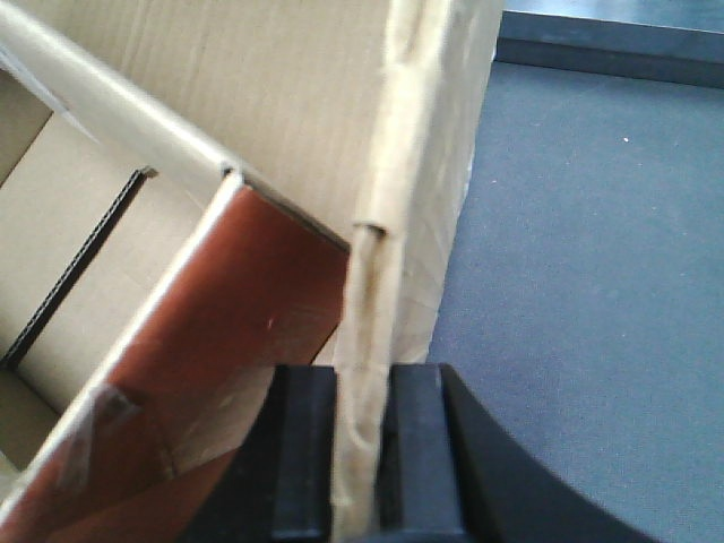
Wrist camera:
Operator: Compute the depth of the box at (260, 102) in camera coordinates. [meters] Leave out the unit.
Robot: 0.291
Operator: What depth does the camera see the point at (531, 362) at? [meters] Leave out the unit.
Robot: 0.528
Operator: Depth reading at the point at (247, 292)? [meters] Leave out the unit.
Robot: 0.148
